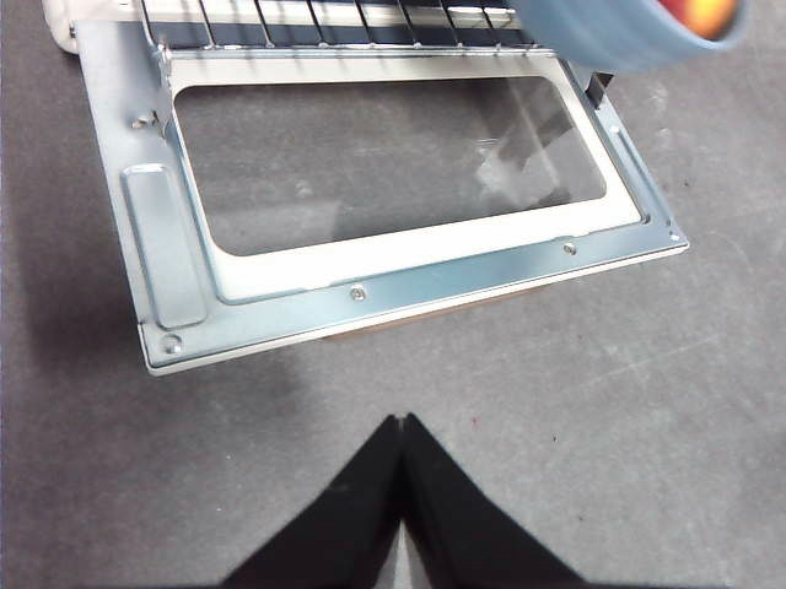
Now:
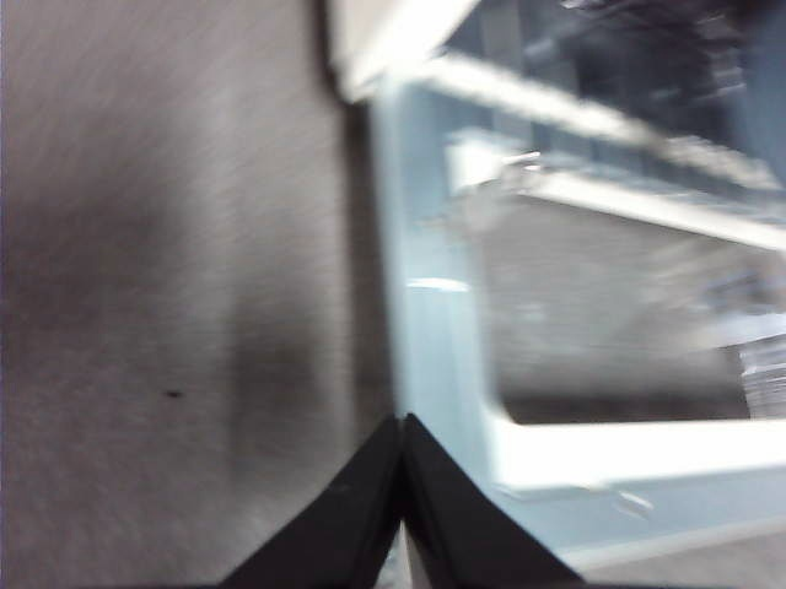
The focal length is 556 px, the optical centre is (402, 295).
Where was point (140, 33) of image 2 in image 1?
out of view
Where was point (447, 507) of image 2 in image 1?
on the gripper
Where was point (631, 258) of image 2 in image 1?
[399, 127]
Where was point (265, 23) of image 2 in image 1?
[5, 25]
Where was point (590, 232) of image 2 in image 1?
[352, 115]
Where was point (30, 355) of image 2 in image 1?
out of view
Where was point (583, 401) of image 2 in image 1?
hidden
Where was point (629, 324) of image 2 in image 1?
[402, 180]
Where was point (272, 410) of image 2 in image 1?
[60, 304]
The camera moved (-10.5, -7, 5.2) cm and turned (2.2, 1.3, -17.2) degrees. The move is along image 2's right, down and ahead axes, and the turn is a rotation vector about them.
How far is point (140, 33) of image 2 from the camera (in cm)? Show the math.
Match in image 1: out of view, so can't triangulate
Depth: about 20.6 cm
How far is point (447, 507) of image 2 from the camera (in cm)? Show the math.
Match in image 1: it moves with the camera, so can't triangulate
Depth: about 8.1 cm
